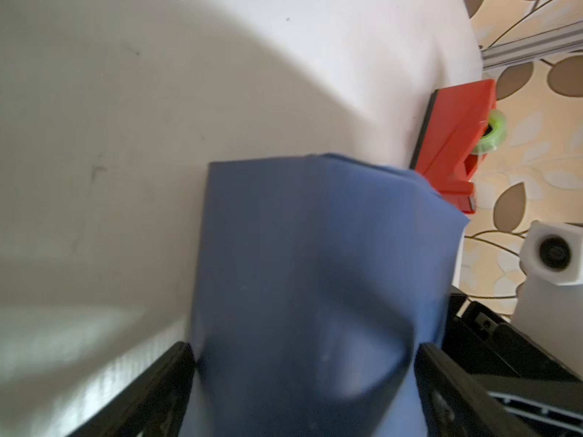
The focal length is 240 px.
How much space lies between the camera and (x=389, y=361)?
0.091m

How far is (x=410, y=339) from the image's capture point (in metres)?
0.099

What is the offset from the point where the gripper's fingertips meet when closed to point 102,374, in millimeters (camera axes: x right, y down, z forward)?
(-78, 6, 5)

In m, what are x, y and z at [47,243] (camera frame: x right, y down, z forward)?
(-0.080, 0.008, 0.085)

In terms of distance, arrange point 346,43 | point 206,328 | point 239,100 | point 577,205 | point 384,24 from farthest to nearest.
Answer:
point 577,205
point 384,24
point 346,43
point 239,100
point 206,328

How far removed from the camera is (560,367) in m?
0.124

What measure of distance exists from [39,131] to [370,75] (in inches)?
8.35

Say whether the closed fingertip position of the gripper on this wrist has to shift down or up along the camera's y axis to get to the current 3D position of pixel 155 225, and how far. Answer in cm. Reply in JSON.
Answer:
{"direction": "up", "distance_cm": 4.8}

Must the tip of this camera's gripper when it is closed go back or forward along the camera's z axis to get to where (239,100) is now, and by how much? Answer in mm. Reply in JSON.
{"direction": "forward", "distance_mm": 31}

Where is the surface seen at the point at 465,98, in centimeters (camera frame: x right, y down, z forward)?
(20.7, -13.3, 27.7)

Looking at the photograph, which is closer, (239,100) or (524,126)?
(239,100)

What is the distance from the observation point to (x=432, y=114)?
297 millimetres

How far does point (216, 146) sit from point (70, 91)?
5.1 cm

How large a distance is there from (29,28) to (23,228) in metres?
0.056

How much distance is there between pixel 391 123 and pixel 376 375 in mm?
224

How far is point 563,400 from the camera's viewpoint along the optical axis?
0.111 m

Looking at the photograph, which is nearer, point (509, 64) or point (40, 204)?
point (40, 204)

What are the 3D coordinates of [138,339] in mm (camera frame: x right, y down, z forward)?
(-64, 47, 106)

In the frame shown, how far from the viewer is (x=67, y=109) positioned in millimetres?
84

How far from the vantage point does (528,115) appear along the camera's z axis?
519mm

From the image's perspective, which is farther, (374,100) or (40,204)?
(374,100)

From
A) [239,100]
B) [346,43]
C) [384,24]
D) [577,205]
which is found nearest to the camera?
[239,100]

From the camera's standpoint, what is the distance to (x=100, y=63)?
8.9 centimetres

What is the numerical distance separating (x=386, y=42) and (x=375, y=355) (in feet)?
0.809

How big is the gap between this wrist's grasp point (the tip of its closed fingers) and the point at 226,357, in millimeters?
29

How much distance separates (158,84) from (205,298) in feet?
0.279

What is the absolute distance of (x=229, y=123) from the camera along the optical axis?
0.123 metres
